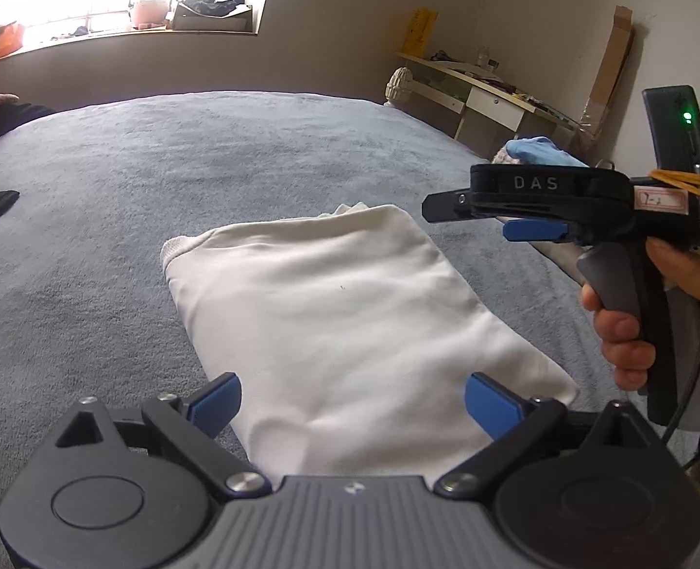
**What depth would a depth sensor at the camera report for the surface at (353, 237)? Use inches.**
Around 13.9 inches.

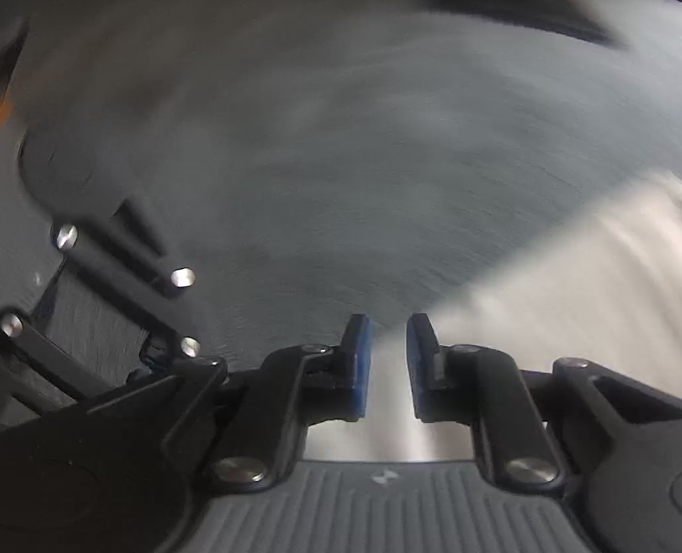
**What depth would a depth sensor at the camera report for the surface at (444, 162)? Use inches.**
Around 14.1 inches.

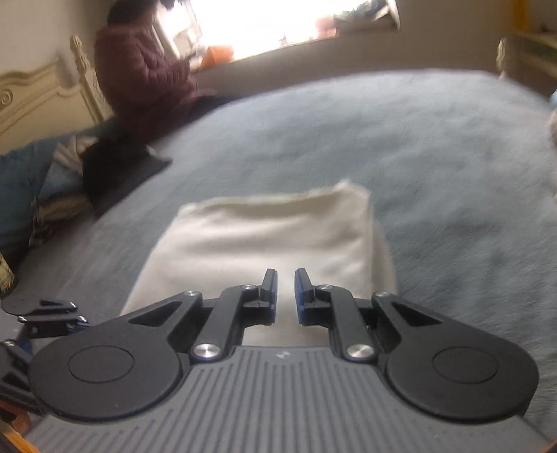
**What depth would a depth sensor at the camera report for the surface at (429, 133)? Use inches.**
Around 15.6 inches.

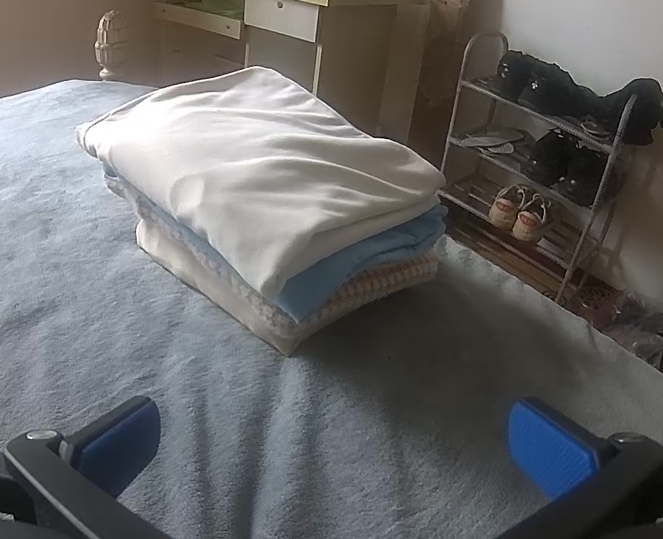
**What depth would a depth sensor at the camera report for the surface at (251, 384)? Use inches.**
Around 16.8 inches.

